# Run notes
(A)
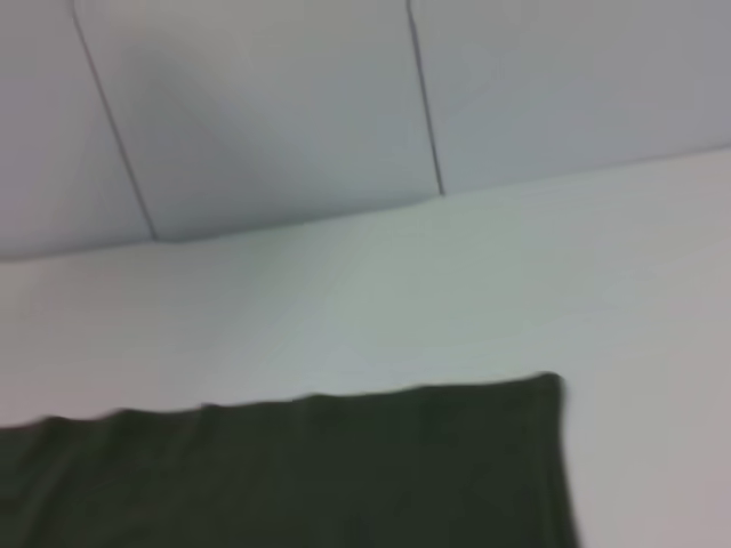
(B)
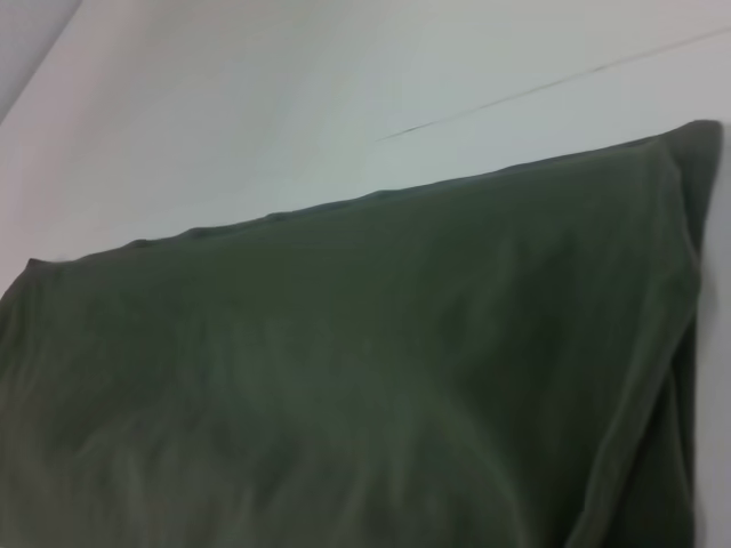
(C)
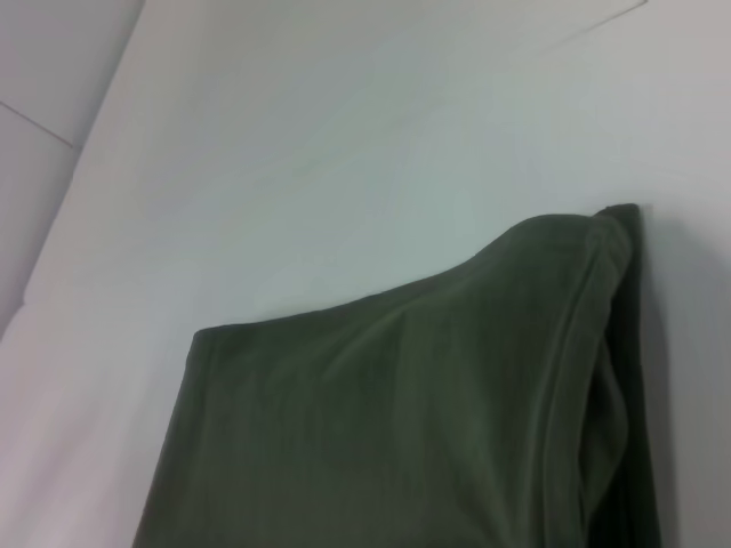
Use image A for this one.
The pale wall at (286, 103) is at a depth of 826 mm.
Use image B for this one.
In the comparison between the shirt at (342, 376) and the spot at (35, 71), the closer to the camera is the shirt at (342, 376).
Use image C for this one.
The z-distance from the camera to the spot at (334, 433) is 307 mm.
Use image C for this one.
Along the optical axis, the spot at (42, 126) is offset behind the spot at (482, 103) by 519 mm.
